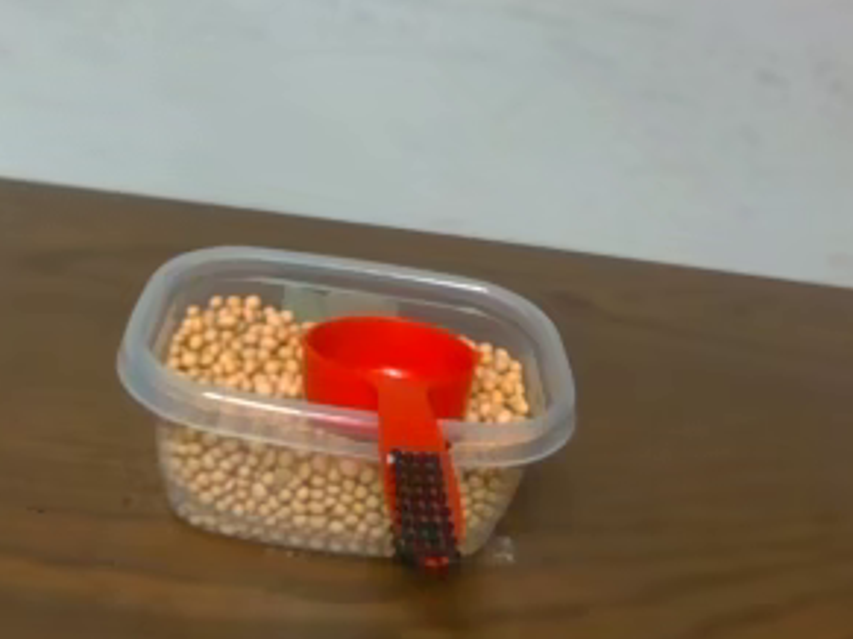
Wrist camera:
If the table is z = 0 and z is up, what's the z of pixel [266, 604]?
0.0 cm
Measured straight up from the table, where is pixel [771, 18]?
16.3 cm
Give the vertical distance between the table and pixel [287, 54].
10.2 cm
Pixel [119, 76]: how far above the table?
7.6 cm
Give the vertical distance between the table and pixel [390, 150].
5.2 cm
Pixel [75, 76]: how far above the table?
7.3 cm
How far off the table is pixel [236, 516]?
1.5 cm
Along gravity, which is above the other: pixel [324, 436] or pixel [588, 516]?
Pixel [324, 436]
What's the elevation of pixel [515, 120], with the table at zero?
8.1 cm
